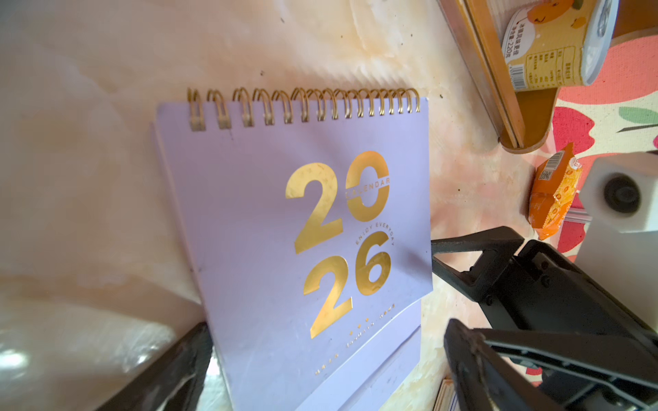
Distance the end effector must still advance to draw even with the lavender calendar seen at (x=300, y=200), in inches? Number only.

1.3

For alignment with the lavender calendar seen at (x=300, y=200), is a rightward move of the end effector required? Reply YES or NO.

NO

